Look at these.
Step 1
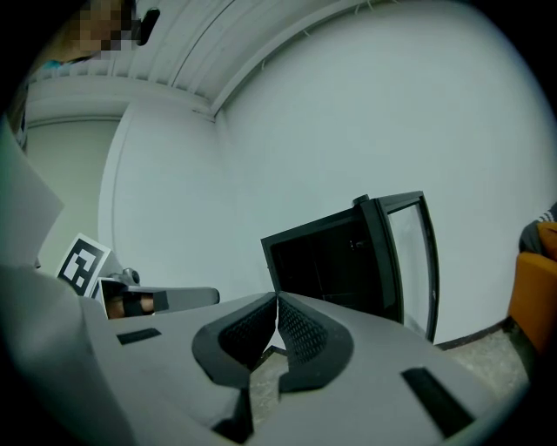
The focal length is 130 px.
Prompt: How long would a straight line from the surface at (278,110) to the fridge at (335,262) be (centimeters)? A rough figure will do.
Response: 112

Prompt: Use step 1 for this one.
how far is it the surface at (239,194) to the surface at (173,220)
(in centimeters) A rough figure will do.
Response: 58

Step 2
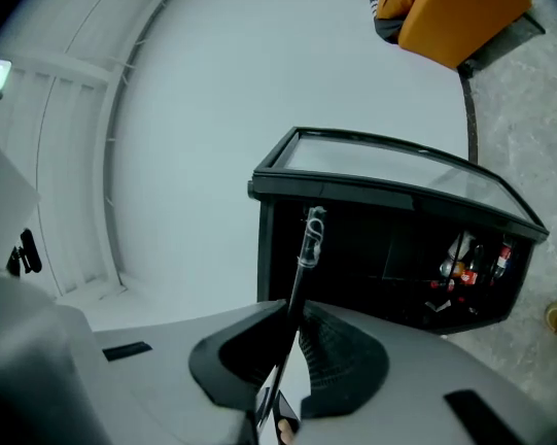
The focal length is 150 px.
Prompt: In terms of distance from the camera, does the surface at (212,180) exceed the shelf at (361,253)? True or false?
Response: true

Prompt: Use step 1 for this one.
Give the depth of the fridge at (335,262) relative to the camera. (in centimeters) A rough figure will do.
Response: 61

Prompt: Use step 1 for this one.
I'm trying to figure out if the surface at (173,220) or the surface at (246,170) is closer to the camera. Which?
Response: surface at (173,220)

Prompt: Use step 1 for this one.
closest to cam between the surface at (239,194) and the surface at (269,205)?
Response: surface at (269,205)

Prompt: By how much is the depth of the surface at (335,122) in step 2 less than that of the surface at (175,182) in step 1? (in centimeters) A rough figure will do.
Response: 22

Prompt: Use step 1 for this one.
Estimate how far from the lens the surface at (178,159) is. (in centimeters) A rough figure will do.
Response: 86

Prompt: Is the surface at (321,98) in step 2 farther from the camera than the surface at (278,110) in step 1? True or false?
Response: false

